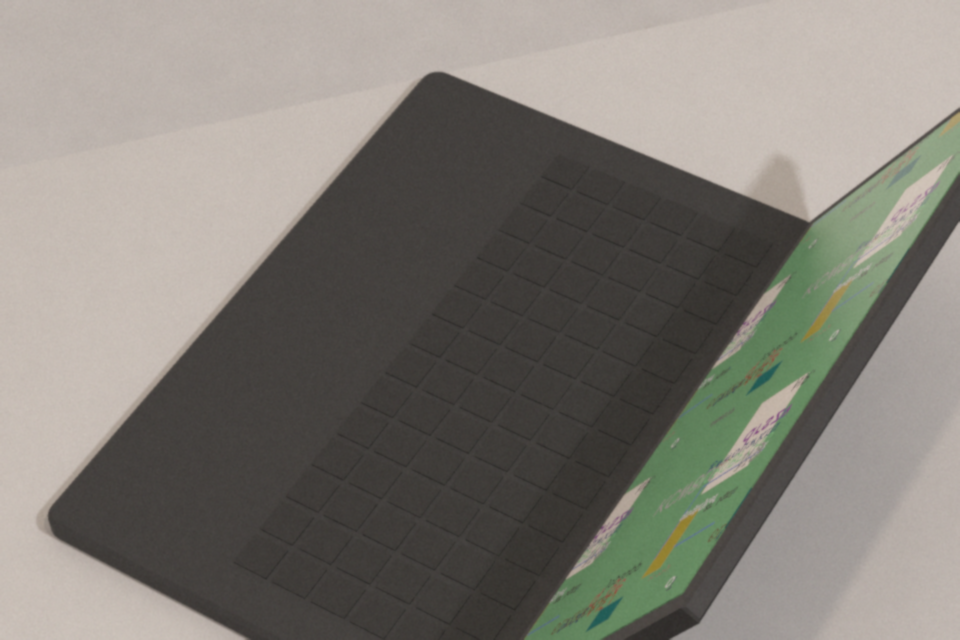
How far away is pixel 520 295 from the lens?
1.093m

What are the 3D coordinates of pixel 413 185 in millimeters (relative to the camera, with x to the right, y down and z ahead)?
(-31, -62, 1139)

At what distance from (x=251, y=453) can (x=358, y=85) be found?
1271 mm

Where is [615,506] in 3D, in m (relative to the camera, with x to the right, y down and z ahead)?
(0.056, 0.077, 1.014)

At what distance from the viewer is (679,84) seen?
3.911 feet

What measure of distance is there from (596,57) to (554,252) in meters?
0.140

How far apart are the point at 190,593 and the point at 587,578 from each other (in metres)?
0.166

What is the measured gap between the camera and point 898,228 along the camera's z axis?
3.084ft

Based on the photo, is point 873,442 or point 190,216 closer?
point 873,442

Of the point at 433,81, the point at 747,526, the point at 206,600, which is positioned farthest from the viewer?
the point at 433,81

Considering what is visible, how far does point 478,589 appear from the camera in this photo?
0.996m

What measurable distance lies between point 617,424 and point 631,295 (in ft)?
0.236

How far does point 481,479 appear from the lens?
103.0 cm

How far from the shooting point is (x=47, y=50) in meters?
2.330

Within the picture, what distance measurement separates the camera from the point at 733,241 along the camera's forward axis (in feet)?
3.640

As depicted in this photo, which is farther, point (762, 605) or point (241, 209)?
point (241, 209)

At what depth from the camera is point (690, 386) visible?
1.059 metres
